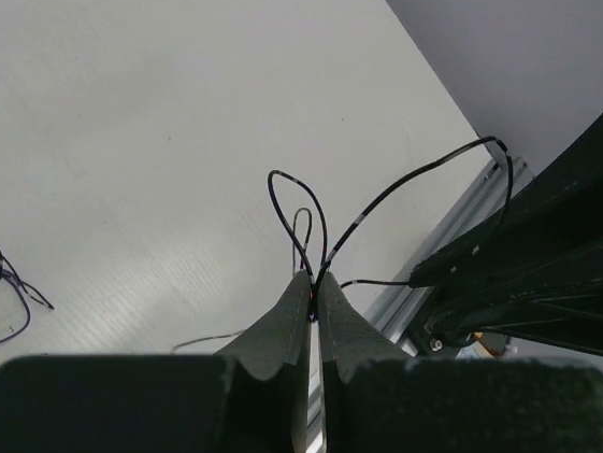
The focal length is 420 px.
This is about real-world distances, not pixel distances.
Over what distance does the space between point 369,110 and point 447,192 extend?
160 millimetres

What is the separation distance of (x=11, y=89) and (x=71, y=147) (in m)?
0.062

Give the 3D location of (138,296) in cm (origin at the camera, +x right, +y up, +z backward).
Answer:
(-13.6, -5.8, -34.2)

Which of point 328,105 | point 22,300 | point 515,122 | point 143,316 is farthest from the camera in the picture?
point 515,122

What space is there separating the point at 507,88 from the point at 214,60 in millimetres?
480

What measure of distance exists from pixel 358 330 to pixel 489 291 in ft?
0.295

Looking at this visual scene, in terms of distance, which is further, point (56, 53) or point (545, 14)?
point (545, 14)

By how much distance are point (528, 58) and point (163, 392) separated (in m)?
0.737

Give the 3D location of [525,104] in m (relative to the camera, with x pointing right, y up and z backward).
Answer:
(0.357, 0.195, -0.658)

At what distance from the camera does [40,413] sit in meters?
0.029

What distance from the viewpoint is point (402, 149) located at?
555 mm

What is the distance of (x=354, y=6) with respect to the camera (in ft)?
1.932

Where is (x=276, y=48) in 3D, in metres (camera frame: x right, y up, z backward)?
(-0.032, 0.208, -0.493)

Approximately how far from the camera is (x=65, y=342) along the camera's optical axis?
0.308 m

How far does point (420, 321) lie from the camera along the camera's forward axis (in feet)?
1.561

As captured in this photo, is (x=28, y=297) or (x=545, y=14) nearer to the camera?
(x=28, y=297)

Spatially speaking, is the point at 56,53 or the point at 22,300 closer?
the point at 22,300

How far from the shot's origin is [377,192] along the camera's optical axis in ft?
1.671

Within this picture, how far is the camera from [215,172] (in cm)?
40.8

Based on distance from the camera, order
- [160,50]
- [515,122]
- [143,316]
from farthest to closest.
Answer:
[515,122], [160,50], [143,316]

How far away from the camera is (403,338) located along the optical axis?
0.467 metres

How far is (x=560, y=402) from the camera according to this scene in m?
0.028

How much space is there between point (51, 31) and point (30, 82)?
0.055m
